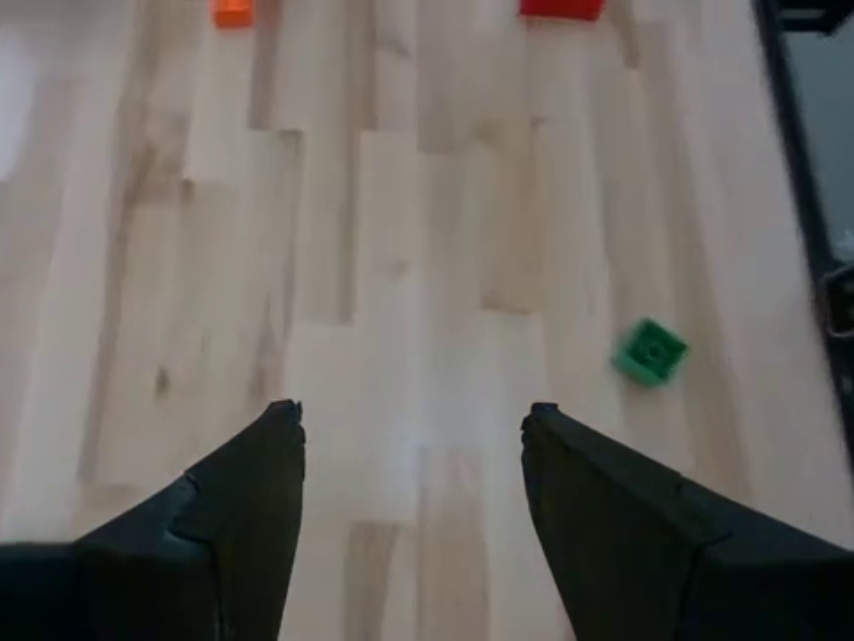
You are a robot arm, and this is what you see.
[request] I'd like to know the width of the block at [652, 349].
[reply] roughly 4 centimeters
